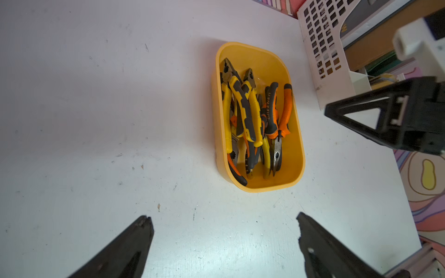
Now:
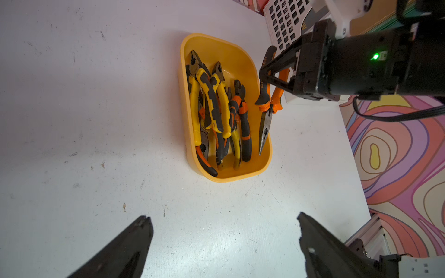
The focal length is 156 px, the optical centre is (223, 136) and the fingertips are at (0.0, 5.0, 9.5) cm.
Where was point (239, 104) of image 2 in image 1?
[270, 112]
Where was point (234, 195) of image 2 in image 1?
[261, 205]
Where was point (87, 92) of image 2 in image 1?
[131, 99]
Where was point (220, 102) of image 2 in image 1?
[252, 109]
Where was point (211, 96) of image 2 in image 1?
[243, 104]
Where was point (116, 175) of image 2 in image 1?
[153, 177]
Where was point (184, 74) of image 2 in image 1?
[218, 81]
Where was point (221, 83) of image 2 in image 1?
[253, 90]
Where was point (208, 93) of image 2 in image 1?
[241, 101]
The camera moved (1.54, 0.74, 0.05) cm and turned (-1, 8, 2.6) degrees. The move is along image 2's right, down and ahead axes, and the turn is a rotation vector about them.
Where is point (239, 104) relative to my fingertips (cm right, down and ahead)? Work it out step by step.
Match in image 1: (270, 112)
Lens distortion: small
With the camera's turn undone = (270, 112) rotated by (1, -8, -2.6) degrees = (246, 108)
Parallax in x = 246 − 239 = 7 px, too small to triangulate
Depth ≈ 31.4 cm
Right of the camera ≈ 3.3 cm
Down from the camera ≈ -6.0 cm
From the fingertips = (right, down, depth) − fingertips = (3.3, -6.0, 31.4) − (0.0, 5.0, 9.5) = (3.3, -11.0, 21.9) cm
Between the fingers? no
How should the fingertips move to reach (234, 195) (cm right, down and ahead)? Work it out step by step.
Match in image 1: (261, 205)
Lens distortion: small
With the camera's turn undone = (261, 205) rotated by (1, -8, -2.6) degrees = (241, 199)
Parallax in x = 241 − 234 = 7 px, too small to triangulate
Depth ≈ 31.3 cm
Right of the camera ≈ 2.2 cm
Down from the camera ≈ 11.1 cm
From the fingertips = (right, down, depth) − fingertips = (2.2, 11.1, 31.3) − (0.0, 5.0, 9.5) = (2.2, 6.1, 21.8) cm
Between the fingers? no
